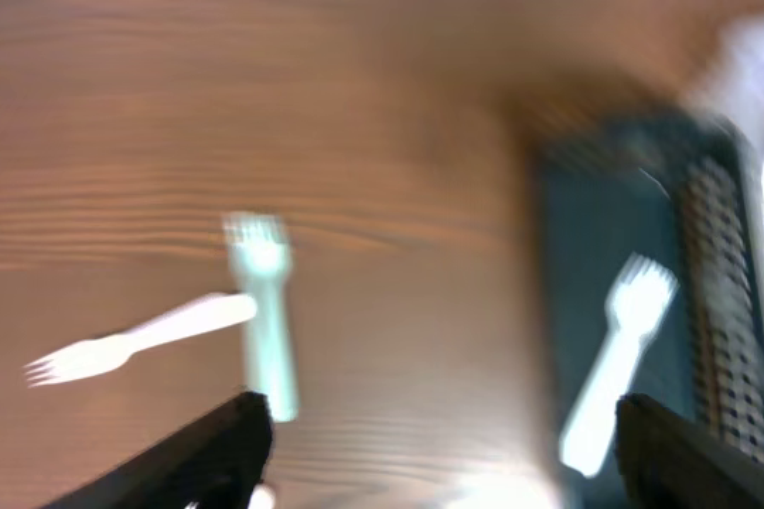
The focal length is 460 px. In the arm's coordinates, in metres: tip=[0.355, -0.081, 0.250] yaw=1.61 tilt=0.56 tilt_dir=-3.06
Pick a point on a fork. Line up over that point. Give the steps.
Fork: pixel (643, 289)
Where the gripper would land: (445, 333)
Offset right in the picture ≈ 0.148 m
Offset up in the picture ≈ 0.034 m
Picture right, in the arm's axes = (cos(yaw), sin(yaw)) = (cos(1.61), sin(1.61)) = (-0.039, 0.999)
Picture up, in the arm's axes = (-sin(yaw), cos(yaw)) = (-0.999, -0.039)
Move = offset right · picture right + offset up · picture up = 0.148 · (-0.039, 0.999) + 0.034 · (-0.999, -0.039) = (-0.040, 0.147) m
Goal = tip + move = (0.355, -0.081) + (-0.040, 0.147) = (0.315, 0.066) m
Distance to move = √((-0.040)² + 0.147²) = 0.152 m
Lined up already (within 0.02 m)? 0.152 ≥ 0.02, so no
